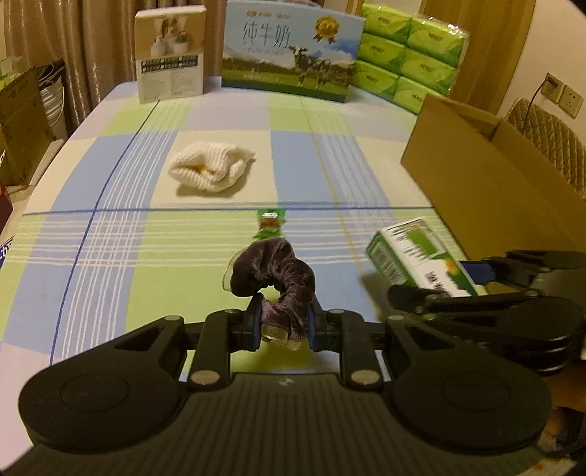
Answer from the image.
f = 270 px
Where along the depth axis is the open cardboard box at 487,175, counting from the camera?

Close to 9.5 inches.

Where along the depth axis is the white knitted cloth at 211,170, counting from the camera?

Close to 10.8 inches.

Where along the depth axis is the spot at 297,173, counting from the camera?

Close to 13.7 inches.

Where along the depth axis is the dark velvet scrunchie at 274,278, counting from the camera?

Close to 5.6 inches.

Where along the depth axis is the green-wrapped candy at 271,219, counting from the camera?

Close to 10.9 inches.

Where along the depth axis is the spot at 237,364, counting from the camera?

Close to 7.3 inches.

